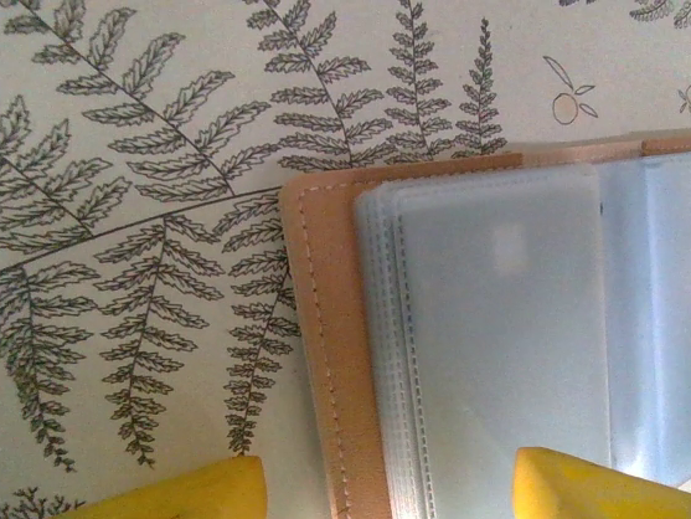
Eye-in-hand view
1. In standard image coordinates, is the x value of the fern-print cloth at (145, 127) less than half the image width?
yes
2. Swinging the camera right or left: which one points it more at the card holder at (565, 309)?
right
